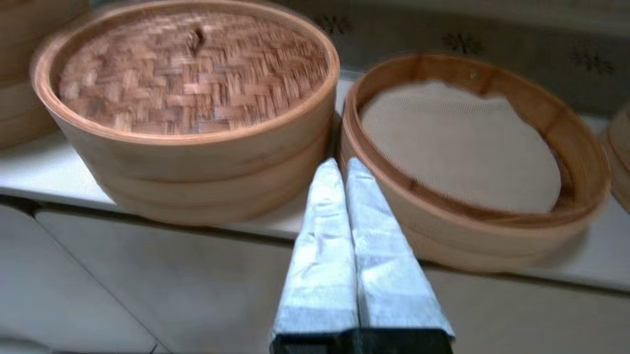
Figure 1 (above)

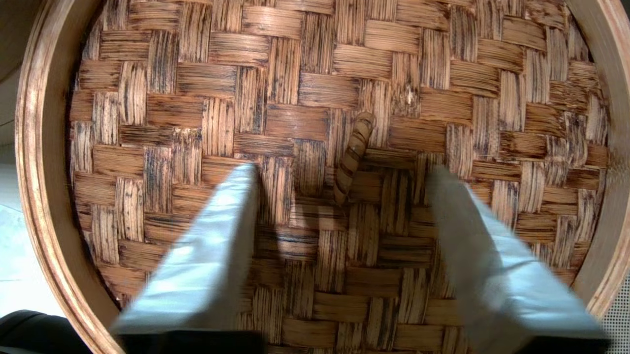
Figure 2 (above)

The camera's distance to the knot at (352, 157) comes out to 13.6 cm.
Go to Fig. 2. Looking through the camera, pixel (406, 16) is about 13.6 cm away.
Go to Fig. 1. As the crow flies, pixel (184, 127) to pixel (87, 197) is 16.5 cm.
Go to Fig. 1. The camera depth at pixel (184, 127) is 24.0 cm.
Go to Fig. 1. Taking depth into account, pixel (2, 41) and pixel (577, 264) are 60.0 cm apart.
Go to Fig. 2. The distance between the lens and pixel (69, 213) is 14.0 cm.
